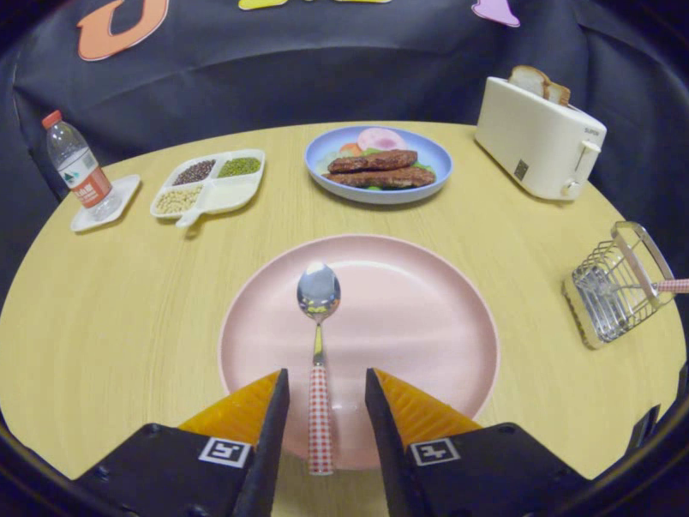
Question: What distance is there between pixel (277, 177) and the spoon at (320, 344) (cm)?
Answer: 27.7 centimeters

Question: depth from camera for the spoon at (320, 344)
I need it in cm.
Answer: 19.8 centimeters

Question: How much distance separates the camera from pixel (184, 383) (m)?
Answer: 0.173 meters

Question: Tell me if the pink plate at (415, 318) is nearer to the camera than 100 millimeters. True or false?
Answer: false

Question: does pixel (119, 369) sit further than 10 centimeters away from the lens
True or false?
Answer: true

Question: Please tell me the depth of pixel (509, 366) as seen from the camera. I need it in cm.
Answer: 18.6 centimeters

